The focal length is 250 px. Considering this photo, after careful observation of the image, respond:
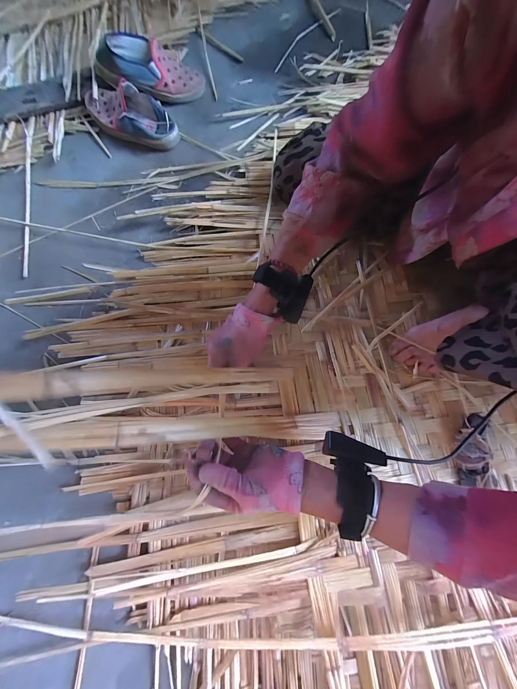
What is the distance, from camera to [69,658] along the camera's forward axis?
33.8cm

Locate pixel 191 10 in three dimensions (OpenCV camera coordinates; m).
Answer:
(-0.167, -0.834, 0.619)

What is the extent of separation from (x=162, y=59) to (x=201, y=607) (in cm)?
101.9

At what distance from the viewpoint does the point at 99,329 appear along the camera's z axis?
0.44m

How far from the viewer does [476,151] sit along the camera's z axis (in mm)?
216

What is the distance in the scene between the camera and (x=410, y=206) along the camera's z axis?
15.84 inches

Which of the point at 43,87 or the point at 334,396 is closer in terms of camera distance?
the point at 334,396

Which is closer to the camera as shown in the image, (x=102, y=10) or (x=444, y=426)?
(x=444, y=426)

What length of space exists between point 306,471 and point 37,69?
1095 mm

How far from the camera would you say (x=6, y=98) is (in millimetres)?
568

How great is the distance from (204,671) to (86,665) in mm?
163

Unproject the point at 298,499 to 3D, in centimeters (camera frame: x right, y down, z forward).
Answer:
(4.1, 16.1, 25.7)

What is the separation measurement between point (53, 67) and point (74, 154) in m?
0.30

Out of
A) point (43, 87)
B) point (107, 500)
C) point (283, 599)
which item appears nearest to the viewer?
point (283, 599)

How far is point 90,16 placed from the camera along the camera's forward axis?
2.120ft

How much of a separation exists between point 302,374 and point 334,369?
0.06 m

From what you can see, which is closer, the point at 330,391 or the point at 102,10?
the point at 330,391

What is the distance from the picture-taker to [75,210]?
52.4 cm

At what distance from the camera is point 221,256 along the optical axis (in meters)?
0.49

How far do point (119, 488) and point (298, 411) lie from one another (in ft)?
0.98

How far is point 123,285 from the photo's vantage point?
47.4 cm

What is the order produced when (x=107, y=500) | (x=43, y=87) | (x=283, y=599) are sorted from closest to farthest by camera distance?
(x=283, y=599), (x=107, y=500), (x=43, y=87)

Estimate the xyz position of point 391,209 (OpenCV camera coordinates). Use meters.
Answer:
(0.221, -0.225, 0.412)
